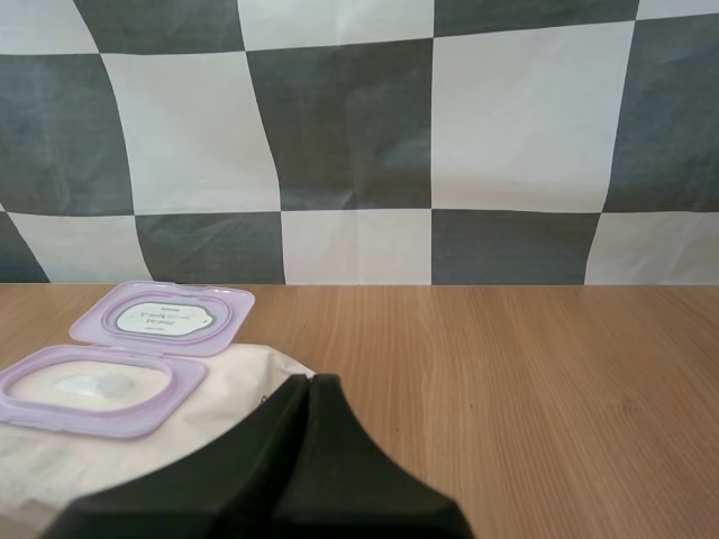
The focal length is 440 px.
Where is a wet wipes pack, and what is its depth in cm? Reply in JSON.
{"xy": [116, 387], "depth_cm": 22.8}
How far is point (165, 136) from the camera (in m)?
0.422
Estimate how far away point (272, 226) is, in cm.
45.8
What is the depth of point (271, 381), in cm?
24.8
